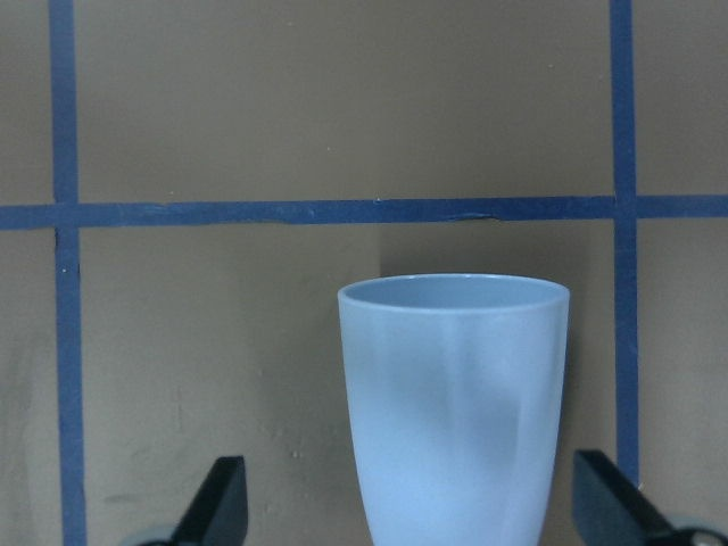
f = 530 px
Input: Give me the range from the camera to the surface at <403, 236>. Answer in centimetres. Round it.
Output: I'd say 22 centimetres.
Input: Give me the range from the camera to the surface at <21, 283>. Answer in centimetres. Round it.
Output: I'd say 22 centimetres.
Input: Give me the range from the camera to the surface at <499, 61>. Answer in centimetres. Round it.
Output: I'd say 22 centimetres.
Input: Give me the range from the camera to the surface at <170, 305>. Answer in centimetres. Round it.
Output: I'd say 22 centimetres.
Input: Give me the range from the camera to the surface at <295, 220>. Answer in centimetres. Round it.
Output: I'd say 22 centimetres.
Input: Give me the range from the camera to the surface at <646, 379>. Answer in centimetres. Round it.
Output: I'd say 23 centimetres.
